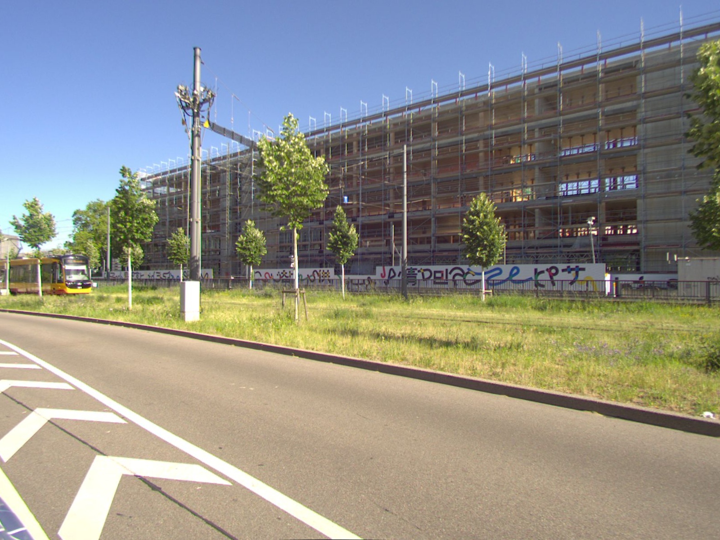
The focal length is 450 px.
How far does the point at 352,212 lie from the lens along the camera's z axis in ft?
184

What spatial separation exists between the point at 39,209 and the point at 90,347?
66.5ft

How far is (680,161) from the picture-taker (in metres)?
37.3

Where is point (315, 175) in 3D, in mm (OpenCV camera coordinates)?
(-1252, -2537, 12387)

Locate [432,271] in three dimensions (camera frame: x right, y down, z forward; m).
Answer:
(6.64, 0.10, 41.75)

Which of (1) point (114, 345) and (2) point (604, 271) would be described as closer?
(1) point (114, 345)

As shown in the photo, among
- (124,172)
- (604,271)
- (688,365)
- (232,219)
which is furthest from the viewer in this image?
(232,219)

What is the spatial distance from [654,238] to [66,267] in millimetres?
48303

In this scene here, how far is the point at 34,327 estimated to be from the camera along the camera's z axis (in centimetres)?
1359

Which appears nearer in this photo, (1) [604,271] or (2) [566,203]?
(1) [604,271]

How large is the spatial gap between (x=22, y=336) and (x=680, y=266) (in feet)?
141

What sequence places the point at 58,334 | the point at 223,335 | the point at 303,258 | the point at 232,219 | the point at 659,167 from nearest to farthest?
the point at 223,335 < the point at 58,334 < the point at 659,167 < the point at 303,258 < the point at 232,219

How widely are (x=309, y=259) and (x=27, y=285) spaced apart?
30.2 metres

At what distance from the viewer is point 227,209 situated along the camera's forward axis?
65.1m

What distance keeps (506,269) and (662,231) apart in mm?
12809

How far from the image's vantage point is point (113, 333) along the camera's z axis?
466 inches

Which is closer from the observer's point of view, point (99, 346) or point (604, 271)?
point (99, 346)

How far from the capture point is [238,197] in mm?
72018

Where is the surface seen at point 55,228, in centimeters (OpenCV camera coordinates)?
(-1783, -236, 2531)

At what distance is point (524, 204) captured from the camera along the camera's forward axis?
44.1 m

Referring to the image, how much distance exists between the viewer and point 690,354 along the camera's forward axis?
8.15m

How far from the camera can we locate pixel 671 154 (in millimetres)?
37659

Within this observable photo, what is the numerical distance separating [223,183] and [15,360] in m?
63.8
